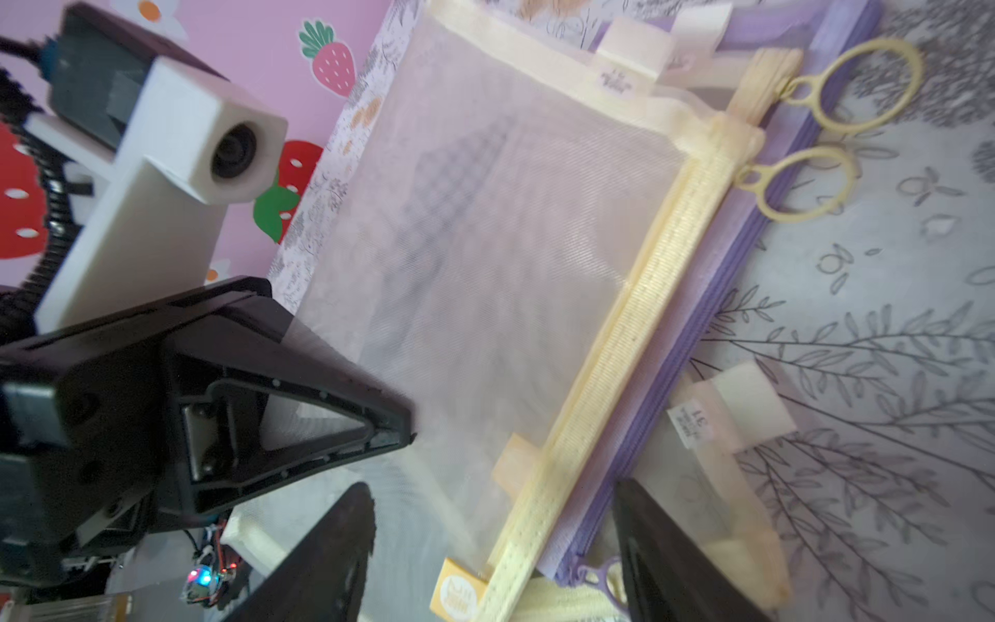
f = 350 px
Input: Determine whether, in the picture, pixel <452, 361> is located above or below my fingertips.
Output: Above.
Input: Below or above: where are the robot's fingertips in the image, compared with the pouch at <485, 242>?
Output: Below.
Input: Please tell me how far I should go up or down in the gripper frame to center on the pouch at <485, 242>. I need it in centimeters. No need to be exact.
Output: Up by 5 cm.
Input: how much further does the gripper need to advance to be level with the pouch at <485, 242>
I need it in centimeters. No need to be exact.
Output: 6 cm.
